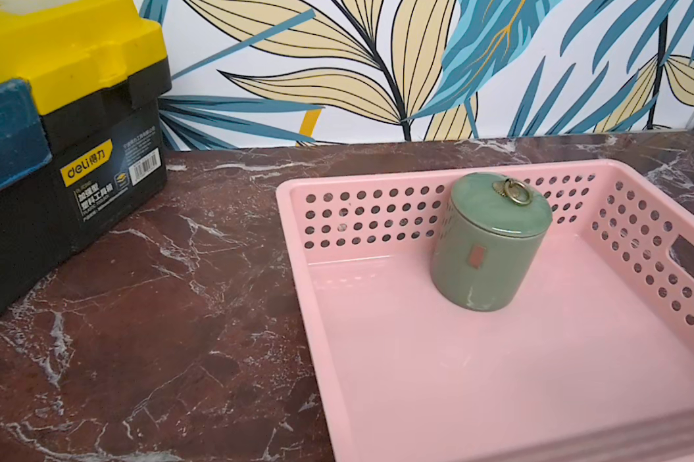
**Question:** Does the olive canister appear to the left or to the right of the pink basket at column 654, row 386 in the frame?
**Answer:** Left

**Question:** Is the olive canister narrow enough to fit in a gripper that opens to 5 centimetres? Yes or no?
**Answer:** No

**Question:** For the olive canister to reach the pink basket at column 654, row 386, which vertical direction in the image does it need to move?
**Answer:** Down

